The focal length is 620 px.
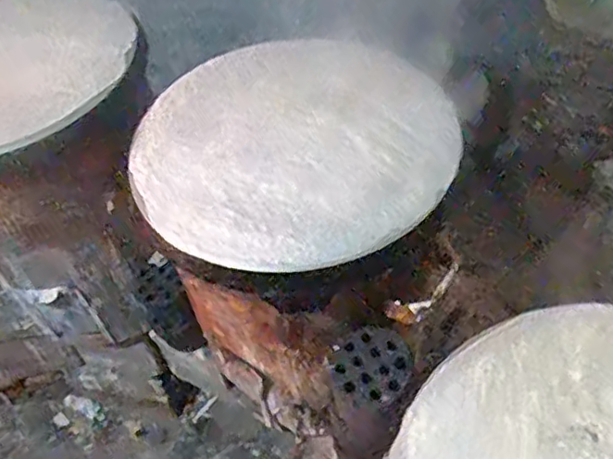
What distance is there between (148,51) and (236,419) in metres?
0.87

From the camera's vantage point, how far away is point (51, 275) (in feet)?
3.27

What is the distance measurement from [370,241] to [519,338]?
171mm

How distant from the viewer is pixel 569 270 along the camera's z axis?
1391 millimetres

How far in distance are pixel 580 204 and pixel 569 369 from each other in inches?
38.82

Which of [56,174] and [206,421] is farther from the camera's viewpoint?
[206,421]

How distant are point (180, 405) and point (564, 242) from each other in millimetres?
947

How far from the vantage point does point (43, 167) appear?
2.808 ft

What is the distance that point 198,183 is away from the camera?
2.255ft

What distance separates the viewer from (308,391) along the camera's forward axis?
0.88 m

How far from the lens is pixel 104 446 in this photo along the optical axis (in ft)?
4.67

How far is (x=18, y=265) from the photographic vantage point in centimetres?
97.5

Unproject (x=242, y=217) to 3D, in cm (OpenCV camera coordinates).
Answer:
(-6.8, -1.3, 65.3)

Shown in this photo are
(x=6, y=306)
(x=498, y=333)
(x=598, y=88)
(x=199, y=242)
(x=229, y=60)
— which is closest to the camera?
(x=498, y=333)

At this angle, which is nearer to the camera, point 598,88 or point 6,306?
point 6,306

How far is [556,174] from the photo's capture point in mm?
1424

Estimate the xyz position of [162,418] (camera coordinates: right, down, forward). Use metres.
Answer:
(-0.330, 0.434, 1.417)

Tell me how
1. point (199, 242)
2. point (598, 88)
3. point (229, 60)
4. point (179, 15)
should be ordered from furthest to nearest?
1. point (598, 88)
2. point (179, 15)
3. point (229, 60)
4. point (199, 242)

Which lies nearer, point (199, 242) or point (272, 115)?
point (199, 242)

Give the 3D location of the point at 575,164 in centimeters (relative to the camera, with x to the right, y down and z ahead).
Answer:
(61.5, -14.9, 141.3)

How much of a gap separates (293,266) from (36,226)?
19.61 inches

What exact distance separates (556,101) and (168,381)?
1.07m

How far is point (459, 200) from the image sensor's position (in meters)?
1.44
